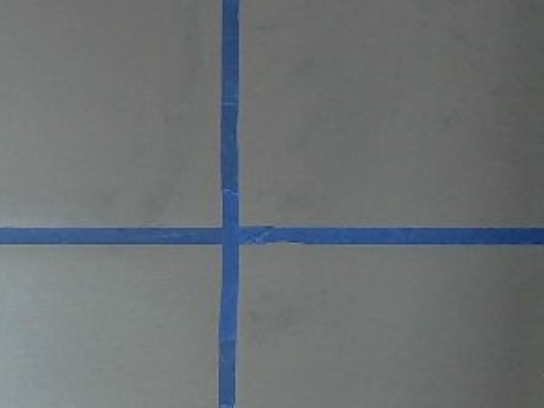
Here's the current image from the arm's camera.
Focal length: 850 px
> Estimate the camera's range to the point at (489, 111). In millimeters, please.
Approximately 514 millimeters.
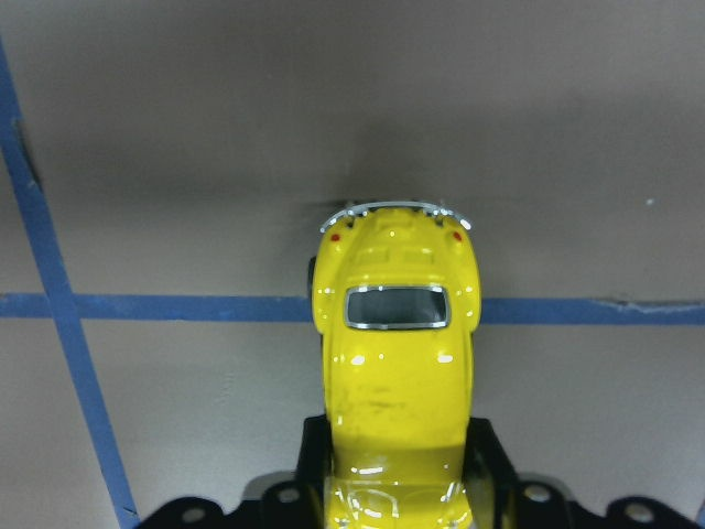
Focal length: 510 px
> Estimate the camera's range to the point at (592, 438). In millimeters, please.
Approximately 189 millimeters.
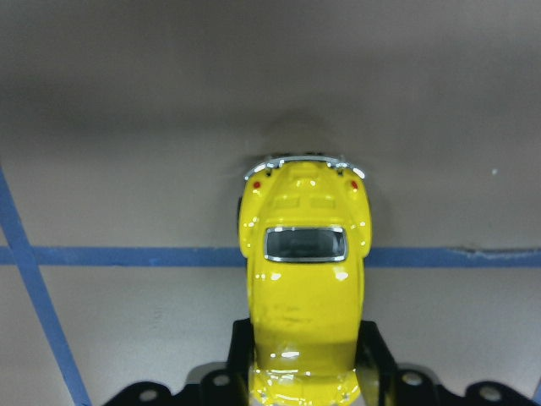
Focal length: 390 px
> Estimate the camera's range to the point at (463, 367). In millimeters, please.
Approximately 189 millimeters.
